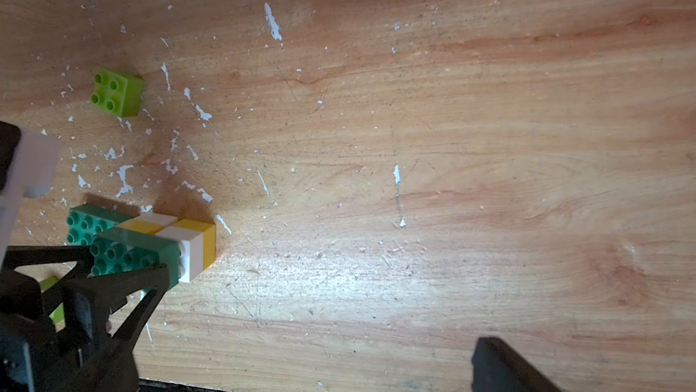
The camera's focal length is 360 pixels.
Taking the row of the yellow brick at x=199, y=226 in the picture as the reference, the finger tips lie below it.
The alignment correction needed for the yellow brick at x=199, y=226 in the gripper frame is 8.9cm left and 9.4cm down.
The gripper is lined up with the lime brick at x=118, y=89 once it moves 15.5cm left and 0.2cm up.
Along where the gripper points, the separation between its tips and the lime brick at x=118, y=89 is 22.2cm.
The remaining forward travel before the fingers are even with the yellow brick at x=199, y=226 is 17.8cm.
